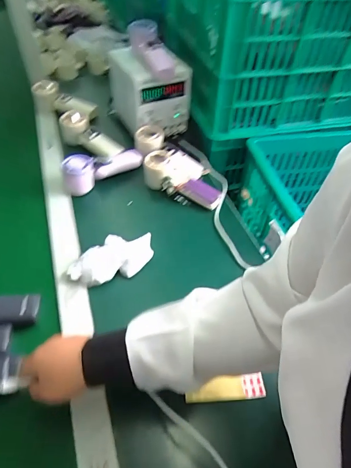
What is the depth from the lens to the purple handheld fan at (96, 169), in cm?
65.2
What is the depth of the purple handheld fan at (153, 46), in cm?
68.1
